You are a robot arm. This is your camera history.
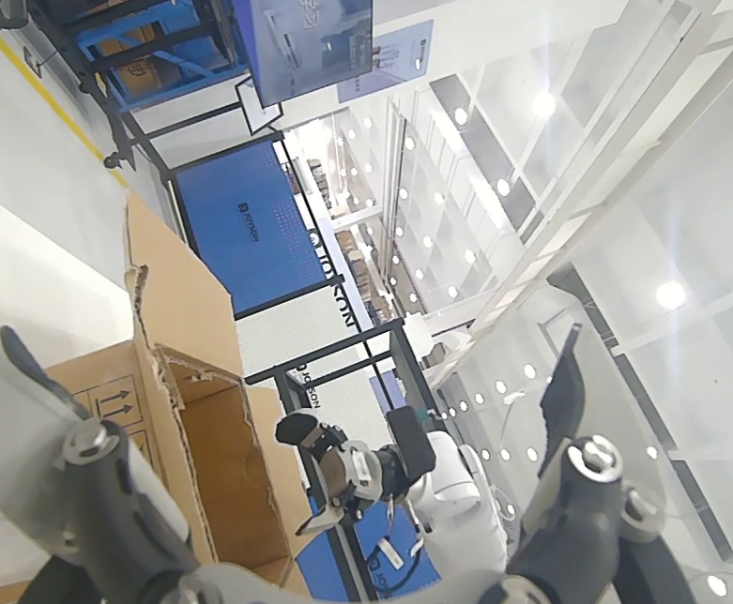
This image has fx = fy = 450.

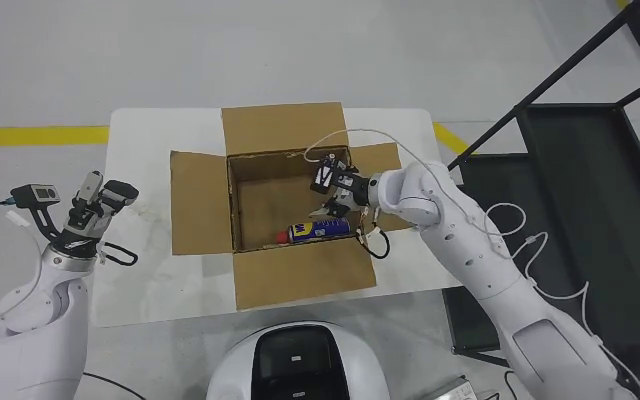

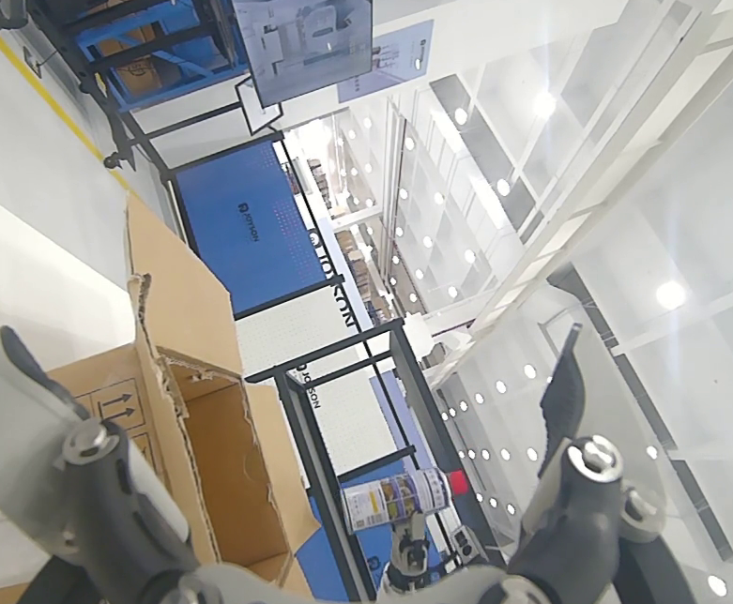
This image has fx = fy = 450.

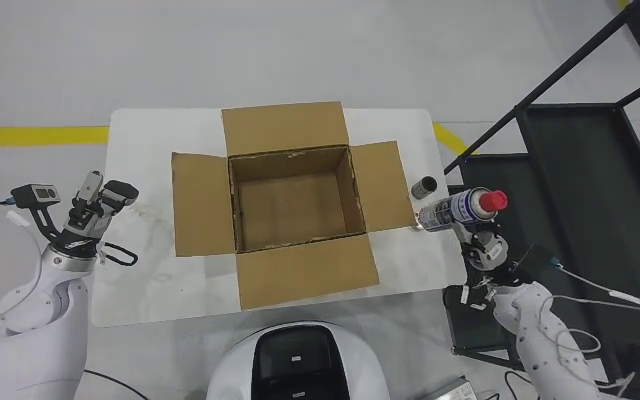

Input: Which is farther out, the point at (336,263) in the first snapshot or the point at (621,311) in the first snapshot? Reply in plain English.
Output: The point at (621,311) in the first snapshot is more distant.
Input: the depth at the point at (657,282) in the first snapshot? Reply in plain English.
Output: Somewhere near 5.21 m.
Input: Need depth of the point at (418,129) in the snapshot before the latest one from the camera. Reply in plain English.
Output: Maybe 5.60 m.
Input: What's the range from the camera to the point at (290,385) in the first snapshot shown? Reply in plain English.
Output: That's 1.21 m.
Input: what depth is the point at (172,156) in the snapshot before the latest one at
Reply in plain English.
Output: 3.81 m or so.
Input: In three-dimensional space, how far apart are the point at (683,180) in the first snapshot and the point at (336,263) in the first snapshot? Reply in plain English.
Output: Best guess: 3.81 m.
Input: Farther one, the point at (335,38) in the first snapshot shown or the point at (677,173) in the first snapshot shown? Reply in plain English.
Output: The point at (677,173) in the first snapshot shown is deeper.
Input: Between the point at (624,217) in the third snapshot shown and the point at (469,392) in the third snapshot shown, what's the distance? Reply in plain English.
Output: About 3.02 m apart.
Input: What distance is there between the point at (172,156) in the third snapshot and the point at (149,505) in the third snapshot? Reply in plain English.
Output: Around 4.28 m.
